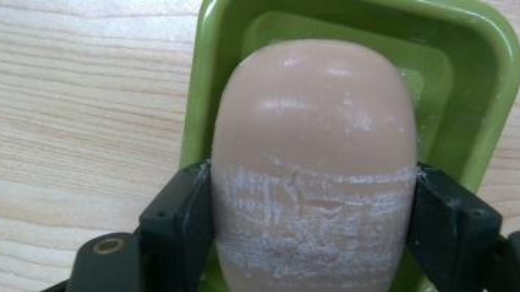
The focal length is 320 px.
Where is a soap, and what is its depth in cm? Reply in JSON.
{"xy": [315, 179], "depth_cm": 7.2}
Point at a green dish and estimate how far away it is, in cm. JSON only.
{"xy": [488, 80], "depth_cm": 9.1}
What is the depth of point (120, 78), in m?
0.125
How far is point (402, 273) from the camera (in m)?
0.112
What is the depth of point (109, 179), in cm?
13.6
